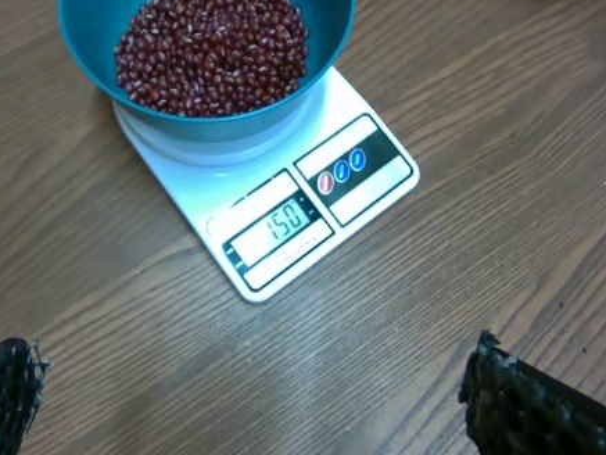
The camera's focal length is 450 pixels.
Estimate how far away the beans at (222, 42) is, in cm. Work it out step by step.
Real size: about 12.6 cm
Edges: (119, 42), (307, 42)
Size in the image = 307 - 119 = 188 px
Depth = focal length * real size / size in the image = 450 * 12.6 / 188 = 30.2 cm
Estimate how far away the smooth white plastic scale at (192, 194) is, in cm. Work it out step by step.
Real size: about 15.1 cm
Edges: (181, 210), (352, 88)
Size in the image = sqrt((352 - 181)^2 + (210 - 88)^2) = 210 px
Depth = focal length * real size / size in the image = 450 * 15.1 / 210 = 32.4 cm
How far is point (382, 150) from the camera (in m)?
0.316
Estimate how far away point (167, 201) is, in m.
0.321
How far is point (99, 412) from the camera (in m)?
0.277
